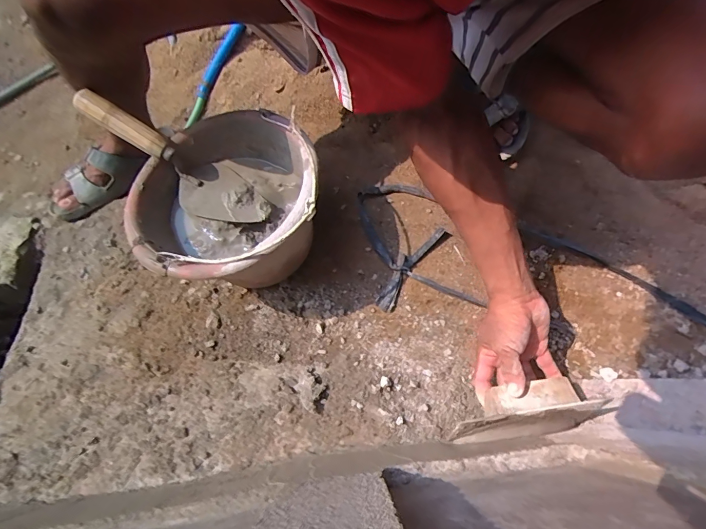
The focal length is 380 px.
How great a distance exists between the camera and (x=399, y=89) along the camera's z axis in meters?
0.341

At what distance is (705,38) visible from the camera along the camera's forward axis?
10.39 inches

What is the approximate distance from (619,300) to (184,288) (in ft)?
2.069

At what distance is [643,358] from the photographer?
51.0cm

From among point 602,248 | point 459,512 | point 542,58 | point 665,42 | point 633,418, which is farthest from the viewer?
point 602,248

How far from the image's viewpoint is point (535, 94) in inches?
15.21

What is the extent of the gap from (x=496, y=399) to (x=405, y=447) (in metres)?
0.126

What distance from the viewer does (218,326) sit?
0.559 meters

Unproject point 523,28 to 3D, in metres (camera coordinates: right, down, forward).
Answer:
(0.166, -0.229, 0.374)

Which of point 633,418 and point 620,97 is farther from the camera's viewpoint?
point 633,418

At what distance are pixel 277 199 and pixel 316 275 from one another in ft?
0.407

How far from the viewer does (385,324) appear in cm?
54.8

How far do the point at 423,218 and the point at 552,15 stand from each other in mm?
288

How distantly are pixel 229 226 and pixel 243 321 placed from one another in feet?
0.457

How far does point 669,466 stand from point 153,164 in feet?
1.968

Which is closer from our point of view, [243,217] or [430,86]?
[430,86]

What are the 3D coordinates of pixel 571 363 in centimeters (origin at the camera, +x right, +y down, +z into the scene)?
(29.0, 13.2, 51.0)

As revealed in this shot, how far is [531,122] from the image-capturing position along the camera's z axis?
1.866ft

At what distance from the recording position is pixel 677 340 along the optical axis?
523 millimetres

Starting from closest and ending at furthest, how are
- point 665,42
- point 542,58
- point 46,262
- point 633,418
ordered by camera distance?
point 665,42 → point 542,58 → point 633,418 → point 46,262

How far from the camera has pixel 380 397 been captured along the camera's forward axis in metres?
0.500

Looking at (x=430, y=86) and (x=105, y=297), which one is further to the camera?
(x=105, y=297)

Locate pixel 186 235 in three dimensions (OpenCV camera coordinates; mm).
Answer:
(-227, -39, 524)
